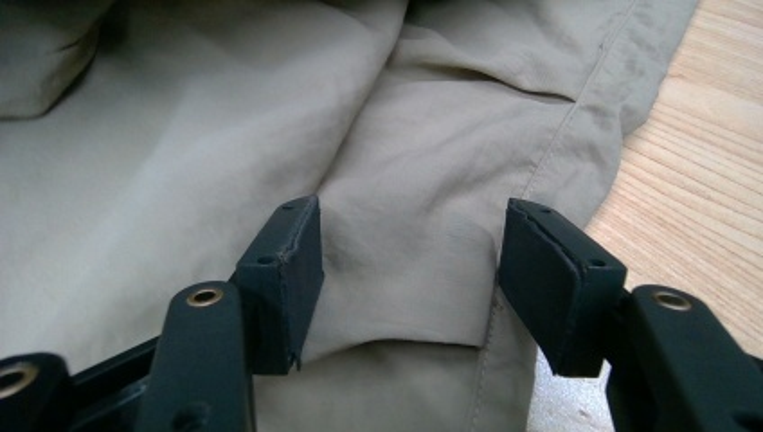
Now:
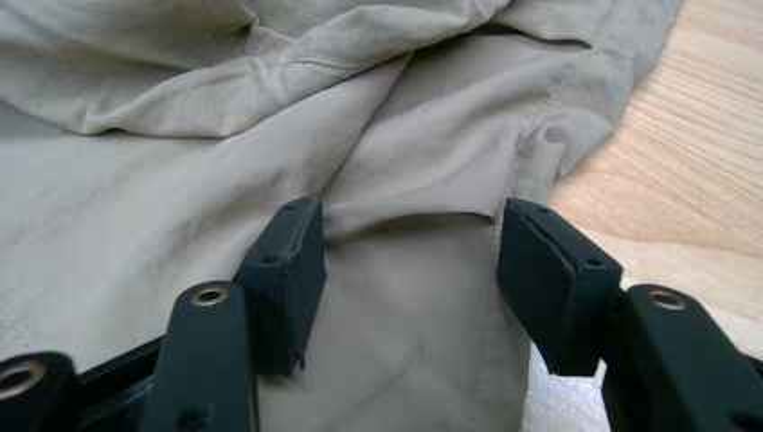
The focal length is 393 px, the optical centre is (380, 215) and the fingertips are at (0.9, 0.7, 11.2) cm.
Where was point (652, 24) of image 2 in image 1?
[641, 74]
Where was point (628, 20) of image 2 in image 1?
[615, 70]
